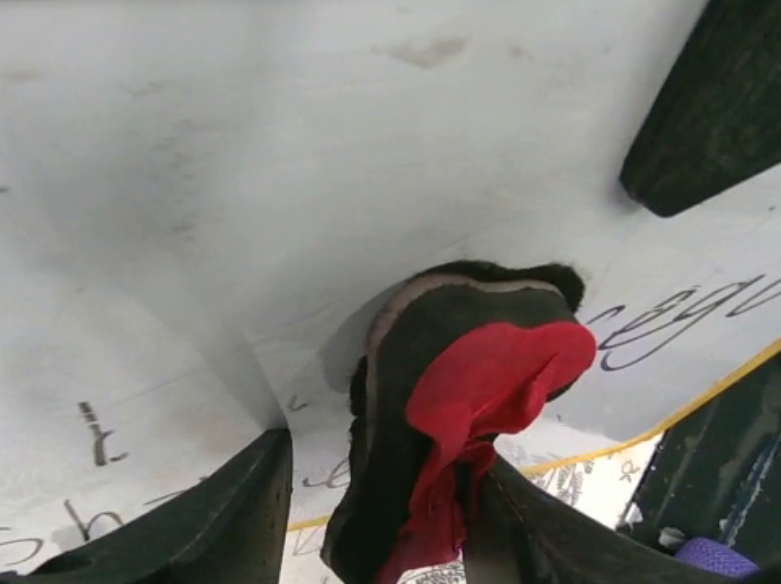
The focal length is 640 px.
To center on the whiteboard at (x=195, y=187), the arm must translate left.
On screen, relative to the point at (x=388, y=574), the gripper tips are higher.
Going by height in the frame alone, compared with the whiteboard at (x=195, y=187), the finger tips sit lower.
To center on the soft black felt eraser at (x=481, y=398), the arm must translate right.
